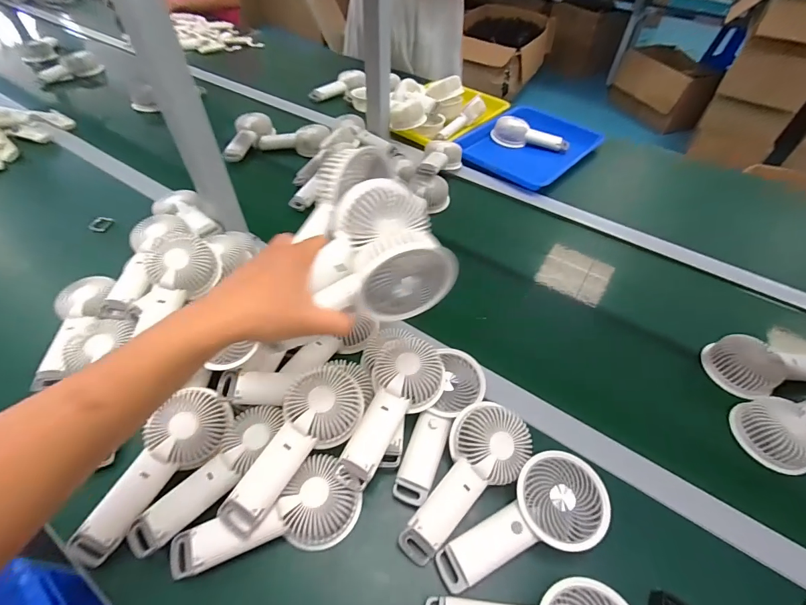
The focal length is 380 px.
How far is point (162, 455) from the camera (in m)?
0.381
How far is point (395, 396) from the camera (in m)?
0.411
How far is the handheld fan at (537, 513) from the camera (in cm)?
38.9
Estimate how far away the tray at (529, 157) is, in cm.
91.4
